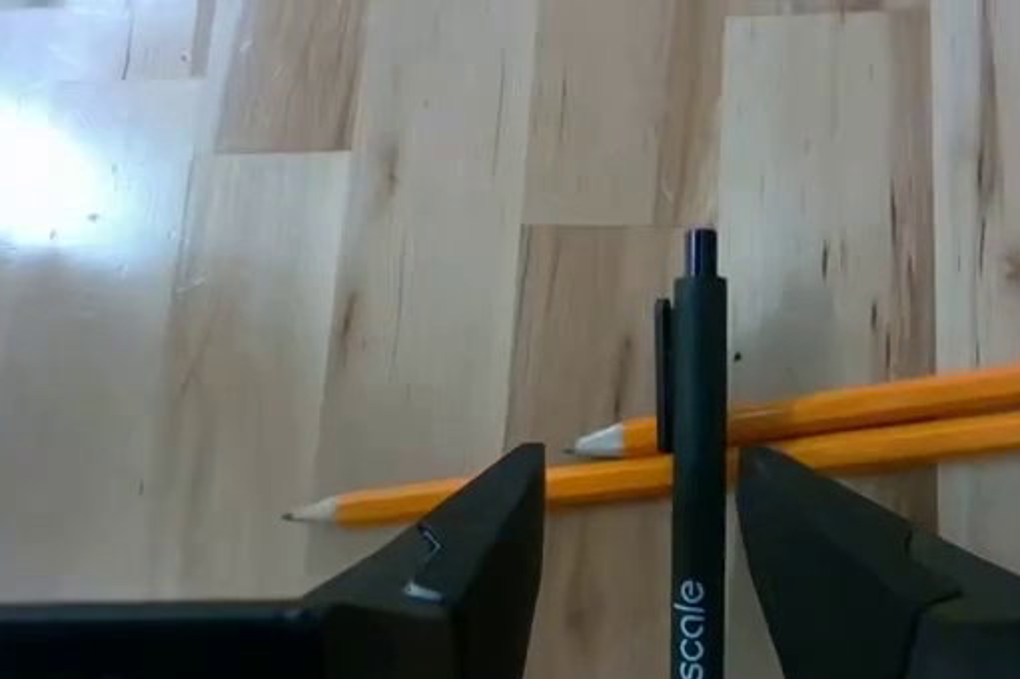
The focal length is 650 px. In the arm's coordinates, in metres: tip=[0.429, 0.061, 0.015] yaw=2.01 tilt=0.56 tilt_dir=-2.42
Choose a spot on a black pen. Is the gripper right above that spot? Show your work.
Black pen: at (697, 440)
Going straight down, the gripper lands at: (658, 477)
Error right in the picture ≈ 0.007 m
Error up in the picture ≈ 0.006 m
Picture right, in the arm's axes = (cos(yaw), sin(yaw)) = (cos(2.01), sin(2.01)) = (-0.425, 0.905)
Picture up, in the arm's axes = (-sin(yaw), cos(yaw)) = (-0.905, -0.425)
Move = error right × picture right + error up × picture up = 0.007 × (-0.425, 0.905) + 0.006 × (-0.905, -0.425) = (-0.008, 0.004) m
Goal = tip + move = (0.429, 0.061) + (-0.008, 0.004) = (0.421, 0.065) m
Length of the move = √((-0.008)² + 0.004²) = 0.009 m
Lined up (within 0.02 m)? 0.009 < 0.02, so yes
